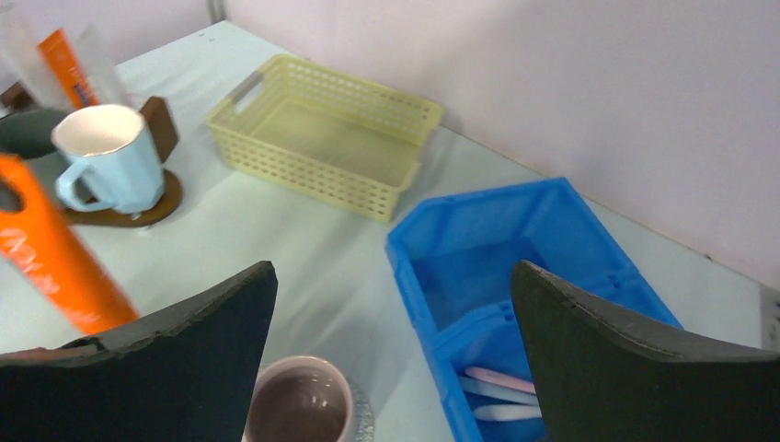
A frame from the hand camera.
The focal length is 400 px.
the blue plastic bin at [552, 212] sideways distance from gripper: Right 0.21 m
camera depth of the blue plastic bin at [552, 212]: 0.52 m
